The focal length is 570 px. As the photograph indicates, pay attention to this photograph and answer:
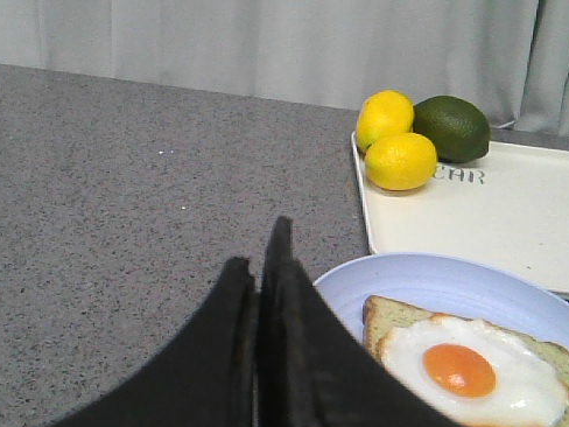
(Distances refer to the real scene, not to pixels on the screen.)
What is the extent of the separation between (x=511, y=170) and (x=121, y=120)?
1.437 ft

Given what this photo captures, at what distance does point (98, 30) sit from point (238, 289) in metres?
0.673

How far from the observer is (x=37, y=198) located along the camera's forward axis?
0.490 meters

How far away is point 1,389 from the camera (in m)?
0.331

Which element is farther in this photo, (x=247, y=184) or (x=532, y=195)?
(x=532, y=195)

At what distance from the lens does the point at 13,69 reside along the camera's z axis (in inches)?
28.17

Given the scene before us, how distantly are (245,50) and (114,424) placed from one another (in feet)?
2.237

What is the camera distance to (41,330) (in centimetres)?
37.1

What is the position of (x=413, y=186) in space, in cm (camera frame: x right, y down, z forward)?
(12.5, -2.7, 55.7)

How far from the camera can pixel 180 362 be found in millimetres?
79

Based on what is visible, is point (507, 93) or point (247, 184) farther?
point (507, 93)

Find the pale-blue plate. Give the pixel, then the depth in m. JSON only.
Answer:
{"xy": [385, 272], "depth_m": 0.428}

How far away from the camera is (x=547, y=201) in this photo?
0.594 meters

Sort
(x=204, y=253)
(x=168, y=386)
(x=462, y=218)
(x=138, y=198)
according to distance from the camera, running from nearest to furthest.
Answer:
(x=168, y=386) → (x=204, y=253) → (x=138, y=198) → (x=462, y=218)

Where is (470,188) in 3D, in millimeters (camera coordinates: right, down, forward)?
(192, -26, 597)

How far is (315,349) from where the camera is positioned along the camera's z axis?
3.30 inches

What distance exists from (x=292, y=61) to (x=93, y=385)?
19.18 inches

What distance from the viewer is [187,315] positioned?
0.398m
